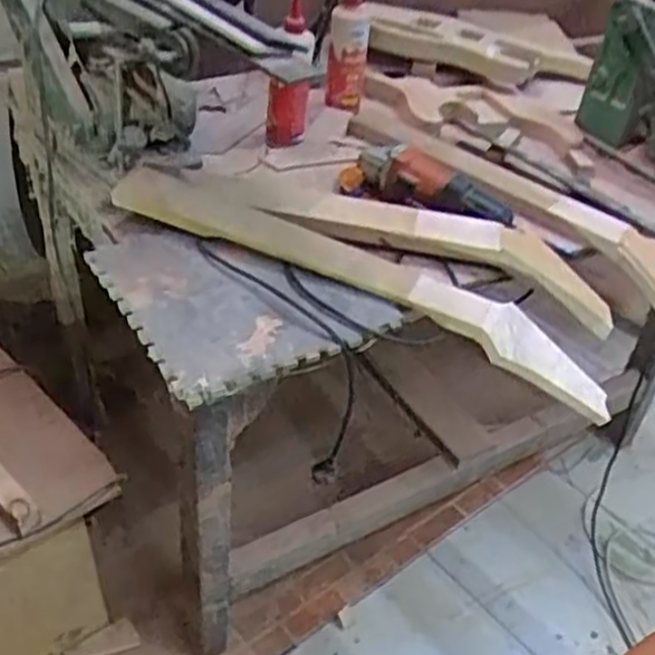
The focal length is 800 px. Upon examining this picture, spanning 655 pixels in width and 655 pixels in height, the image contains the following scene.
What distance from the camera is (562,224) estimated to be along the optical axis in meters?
1.161

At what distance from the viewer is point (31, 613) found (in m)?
1.250

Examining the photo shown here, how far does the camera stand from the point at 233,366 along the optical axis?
0.879m

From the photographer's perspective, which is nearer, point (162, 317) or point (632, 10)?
point (162, 317)

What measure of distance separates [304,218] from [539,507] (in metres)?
0.940

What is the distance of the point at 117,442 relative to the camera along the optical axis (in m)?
1.585

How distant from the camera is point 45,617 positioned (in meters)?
1.267

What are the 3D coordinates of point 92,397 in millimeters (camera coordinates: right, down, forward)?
(-474, 142, 1601)

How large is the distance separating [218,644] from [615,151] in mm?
1082

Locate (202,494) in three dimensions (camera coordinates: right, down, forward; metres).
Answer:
(-0.169, 0.226, 1.075)

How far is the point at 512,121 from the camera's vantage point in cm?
144.2

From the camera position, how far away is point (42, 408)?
1.310m

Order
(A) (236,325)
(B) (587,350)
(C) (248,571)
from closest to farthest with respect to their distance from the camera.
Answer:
(A) (236,325) → (C) (248,571) → (B) (587,350)

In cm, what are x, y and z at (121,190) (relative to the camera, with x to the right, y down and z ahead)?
(-27.7, -18.4, 107.1)

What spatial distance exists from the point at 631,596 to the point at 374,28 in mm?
1151

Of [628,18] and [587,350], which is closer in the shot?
[628,18]

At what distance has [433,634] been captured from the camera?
4.687 feet

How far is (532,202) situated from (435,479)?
0.538 meters

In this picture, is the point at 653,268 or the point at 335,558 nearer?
the point at 653,268

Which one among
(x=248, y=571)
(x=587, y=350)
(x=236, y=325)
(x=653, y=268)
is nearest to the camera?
(x=236, y=325)

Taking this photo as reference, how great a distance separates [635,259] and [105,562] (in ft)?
3.446

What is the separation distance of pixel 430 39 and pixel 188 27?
691mm

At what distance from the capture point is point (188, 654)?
133.9cm
